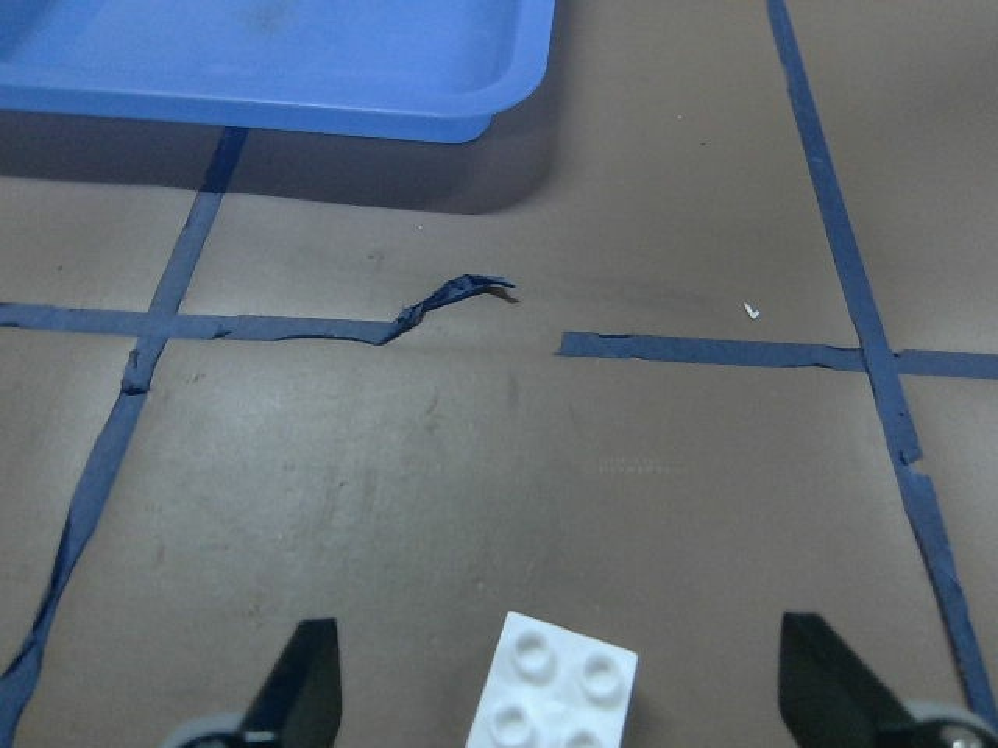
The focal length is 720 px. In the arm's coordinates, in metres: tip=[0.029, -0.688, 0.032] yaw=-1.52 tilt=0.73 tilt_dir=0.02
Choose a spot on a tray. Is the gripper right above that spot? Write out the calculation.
Tray: pixel (379, 69)
Where the gripper would land: (555, 646)
Offset right in the image ≈ -0.065 m
Offset up in the image ≈ 0.254 m
Image right, in the arm's axes = (cos(yaw), sin(yaw)) = (cos(-1.52), sin(-1.52)) = (0.051, -0.999)
Image up, in the arm's axes = (-sin(yaw), cos(yaw)) = (0.999, 0.051)
Move = offset right · image right + offset up · image up = -0.065 · (0.051, -0.999) + 0.254 · (0.999, 0.051) = (0.250, 0.078) m
Target = tip + move = (0.029, -0.688) + (0.250, 0.078) = (0.279, -0.610) m
Length of the move = √(0.250² + 0.078²) = 0.262 m
Lined up (within 0.02 m)? 0.262 ≥ 0.02, so no
